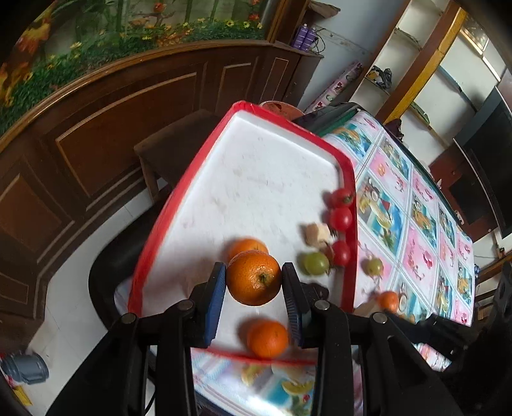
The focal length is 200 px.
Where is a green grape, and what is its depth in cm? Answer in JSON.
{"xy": [316, 262], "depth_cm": 18.6}
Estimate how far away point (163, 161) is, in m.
0.565
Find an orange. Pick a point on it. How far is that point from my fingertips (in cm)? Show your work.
Where the fingertips would meet: pixel (253, 267), depth ~ 13.1 cm
Orange: pixel (254, 277), depth ~ 10.5 cm
Forward = object depth - fingertip depth = 10.5 - 13.1 = -2.6 cm
Right of the fingertips ~ 0.0 cm
Down from the fingertips ~ -0.1 cm
Total distance = sqrt(forward**2 + right**2 + down**2) = sqrt((-2.6)**2 + 0.0**2 + (-0.1)**2) = 2.6 cm
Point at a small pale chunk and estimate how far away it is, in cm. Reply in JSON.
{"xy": [316, 235], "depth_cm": 20.0}
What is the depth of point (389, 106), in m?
1.011
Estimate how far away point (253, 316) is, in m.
0.163
